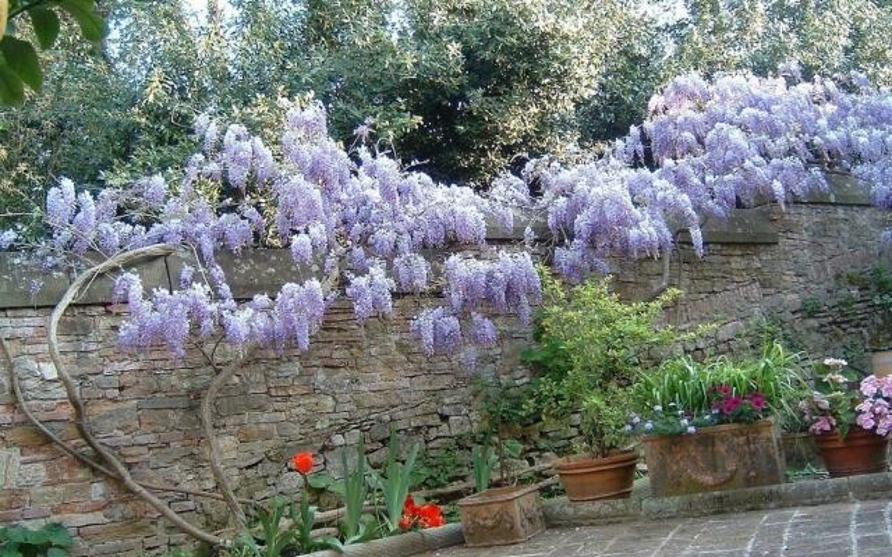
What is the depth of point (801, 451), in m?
5.438
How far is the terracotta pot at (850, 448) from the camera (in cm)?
477.7
